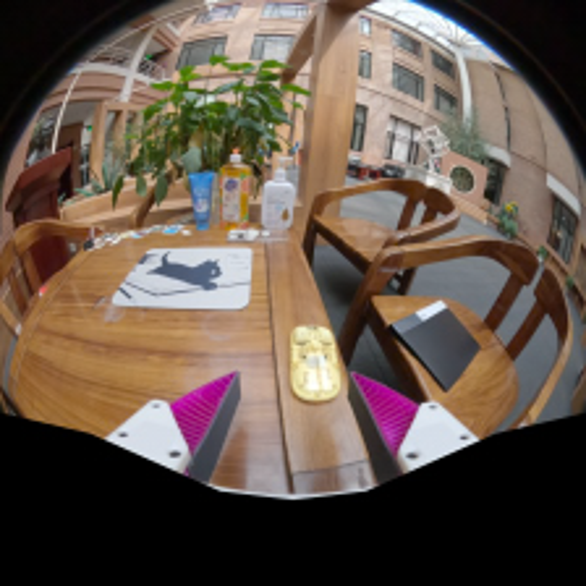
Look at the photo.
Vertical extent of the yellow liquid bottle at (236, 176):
16.8 cm
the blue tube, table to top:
15.2 cm
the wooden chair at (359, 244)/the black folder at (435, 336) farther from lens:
the wooden chair
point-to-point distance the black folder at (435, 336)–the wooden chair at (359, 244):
58.4 cm
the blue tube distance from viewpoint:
51.4 cm
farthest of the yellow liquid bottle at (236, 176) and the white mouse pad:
the yellow liquid bottle
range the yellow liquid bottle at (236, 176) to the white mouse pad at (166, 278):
30.2 cm
